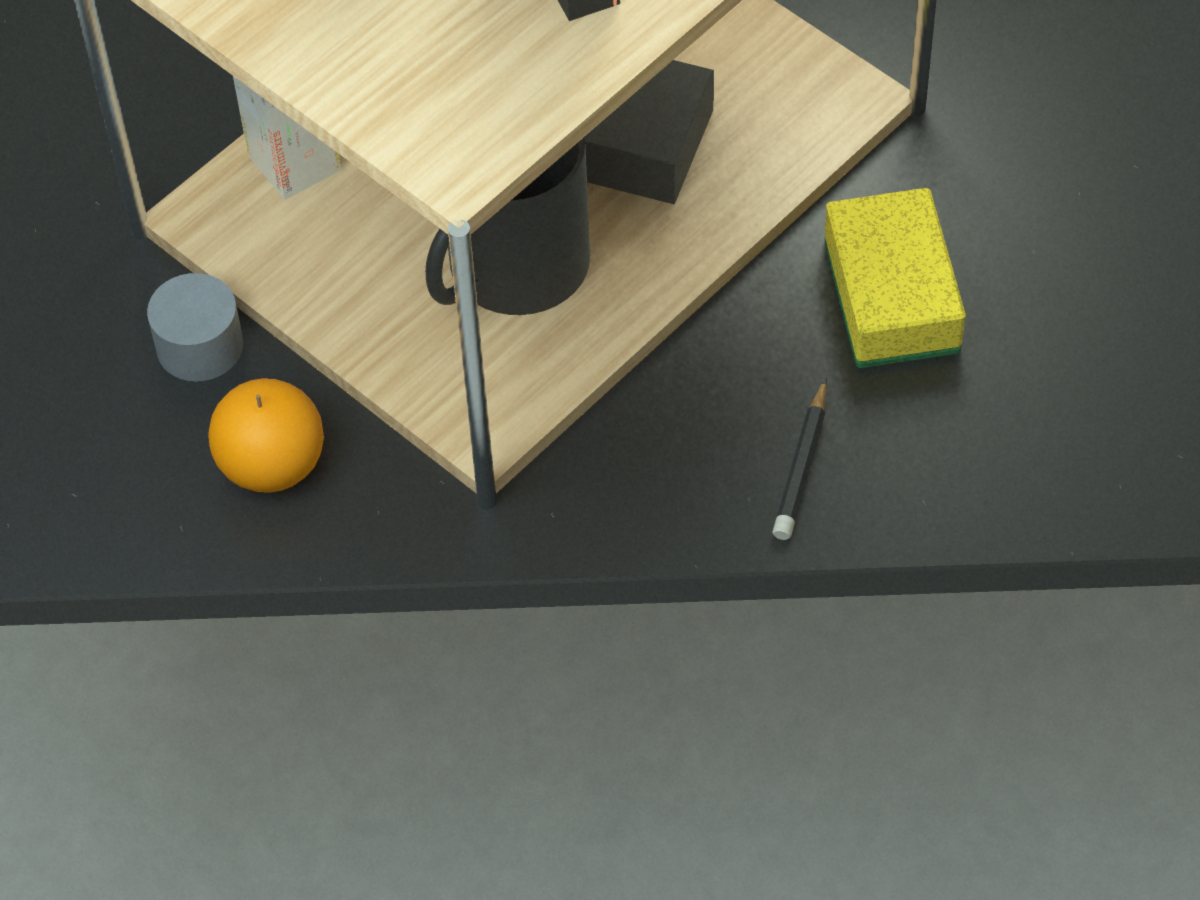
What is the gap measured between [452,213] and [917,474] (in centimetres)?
36.6

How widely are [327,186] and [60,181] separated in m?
0.171

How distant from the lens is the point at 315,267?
1.889 metres

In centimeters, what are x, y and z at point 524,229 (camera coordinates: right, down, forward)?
(-4.4, -12.8, 179.6)

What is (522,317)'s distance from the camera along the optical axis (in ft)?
6.117

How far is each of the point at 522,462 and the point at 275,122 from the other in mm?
255

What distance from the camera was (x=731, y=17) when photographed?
1990mm

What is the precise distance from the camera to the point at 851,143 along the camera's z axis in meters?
1.931

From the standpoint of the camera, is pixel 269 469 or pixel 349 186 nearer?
pixel 269 469

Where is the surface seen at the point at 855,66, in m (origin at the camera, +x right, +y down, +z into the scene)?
(0.162, -0.243, 1.965)

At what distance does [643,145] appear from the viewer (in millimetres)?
1883

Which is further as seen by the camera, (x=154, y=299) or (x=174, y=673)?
(x=174, y=673)

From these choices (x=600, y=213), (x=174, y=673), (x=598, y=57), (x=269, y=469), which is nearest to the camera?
(x=598, y=57)

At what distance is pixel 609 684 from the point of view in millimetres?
2758

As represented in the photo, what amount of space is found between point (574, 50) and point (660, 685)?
3.883 feet

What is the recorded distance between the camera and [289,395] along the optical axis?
5.855 feet

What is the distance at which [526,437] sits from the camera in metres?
1.817
